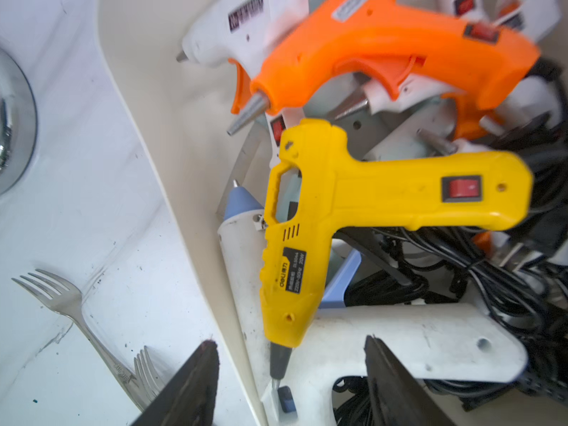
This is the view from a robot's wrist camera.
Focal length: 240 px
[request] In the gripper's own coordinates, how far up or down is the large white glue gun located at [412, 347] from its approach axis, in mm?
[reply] down by 31
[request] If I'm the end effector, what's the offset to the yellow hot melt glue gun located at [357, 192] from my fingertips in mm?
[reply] right by 33 / up by 48 / forward by 37
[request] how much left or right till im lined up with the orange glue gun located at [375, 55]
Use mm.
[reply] right by 46
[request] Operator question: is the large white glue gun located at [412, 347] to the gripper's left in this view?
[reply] no
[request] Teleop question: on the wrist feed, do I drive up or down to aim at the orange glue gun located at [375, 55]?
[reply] up
